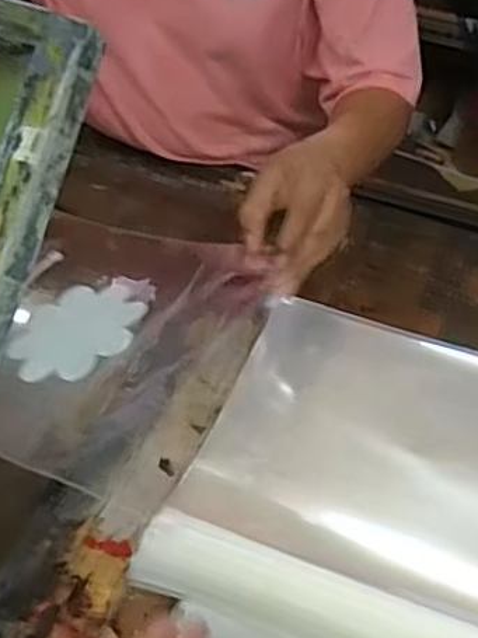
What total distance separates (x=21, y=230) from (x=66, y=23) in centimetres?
13.9

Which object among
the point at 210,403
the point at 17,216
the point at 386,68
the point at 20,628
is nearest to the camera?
the point at 17,216

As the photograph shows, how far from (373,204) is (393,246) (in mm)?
90

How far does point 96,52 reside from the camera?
544mm

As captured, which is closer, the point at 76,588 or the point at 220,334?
the point at 76,588

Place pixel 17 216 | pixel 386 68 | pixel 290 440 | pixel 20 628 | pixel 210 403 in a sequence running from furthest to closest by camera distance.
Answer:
1. pixel 386 68
2. pixel 210 403
3. pixel 290 440
4. pixel 20 628
5. pixel 17 216

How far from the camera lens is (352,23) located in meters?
0.85

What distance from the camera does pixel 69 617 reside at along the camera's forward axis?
592 mm

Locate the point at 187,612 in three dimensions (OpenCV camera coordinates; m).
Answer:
(-0.036, 0.205, 0.553)

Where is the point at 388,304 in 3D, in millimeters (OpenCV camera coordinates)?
(162, -15, 848)

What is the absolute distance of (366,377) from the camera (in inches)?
26.02

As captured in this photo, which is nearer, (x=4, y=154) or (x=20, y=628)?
(x=4, y=154)

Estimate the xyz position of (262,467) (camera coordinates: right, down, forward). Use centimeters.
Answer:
(1.9, 11.9, 63.4)

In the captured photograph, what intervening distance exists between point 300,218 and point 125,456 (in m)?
0.25

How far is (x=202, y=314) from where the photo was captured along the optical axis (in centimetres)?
76.9

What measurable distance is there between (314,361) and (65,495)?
0.23 meters

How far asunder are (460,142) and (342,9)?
998 millimetres

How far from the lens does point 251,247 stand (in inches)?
25.19

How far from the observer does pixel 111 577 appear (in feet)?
1.99

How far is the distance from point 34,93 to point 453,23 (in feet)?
3.82

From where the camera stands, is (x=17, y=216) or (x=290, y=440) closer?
(x=17, y=216)

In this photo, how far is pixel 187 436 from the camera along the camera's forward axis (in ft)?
2.33

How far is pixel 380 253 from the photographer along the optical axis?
0.92 m
